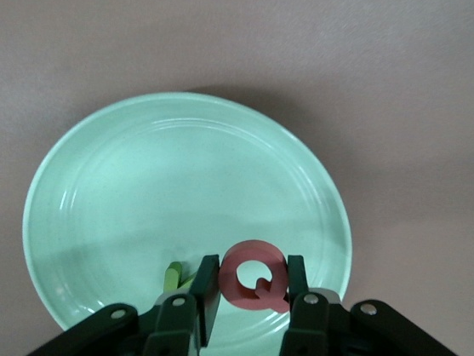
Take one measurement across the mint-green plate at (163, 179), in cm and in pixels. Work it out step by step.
Physical span ≈ 18.4 cm
Opposite edges: (23, 221), (333, 185)
Span in pixels = √((333 − 23)² + (221 − 185)²) = 312 px
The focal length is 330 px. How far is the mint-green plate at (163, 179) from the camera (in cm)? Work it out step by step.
Depth = focal length × physical span / span in pixels = 330 × 18.4 / 312 = 19.5 cm
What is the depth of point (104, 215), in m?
0.217
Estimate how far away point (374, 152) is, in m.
0.208
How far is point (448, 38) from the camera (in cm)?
19.0
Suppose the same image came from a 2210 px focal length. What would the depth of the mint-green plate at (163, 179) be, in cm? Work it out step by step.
Depth = focal length × physical span / span in pixels = 2210 × 18.4 / 312 = 130.3 cm
